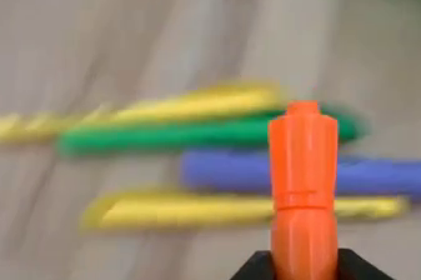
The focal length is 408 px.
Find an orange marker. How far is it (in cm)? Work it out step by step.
Location: (304, 195)
Opposite edges: (273, 260), (338, 259)
Span in pixels = sqrt((338 - 273)^2 + (260 - 259)^2) = 65 px
Real span: about 1.5 cm
Distance from the camera = focal length * real span / span in pixels = 408 * 1.5 / 65 = 9.4 cm
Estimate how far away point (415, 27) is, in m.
0.211
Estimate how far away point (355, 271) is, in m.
0.090
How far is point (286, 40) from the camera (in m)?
0.205
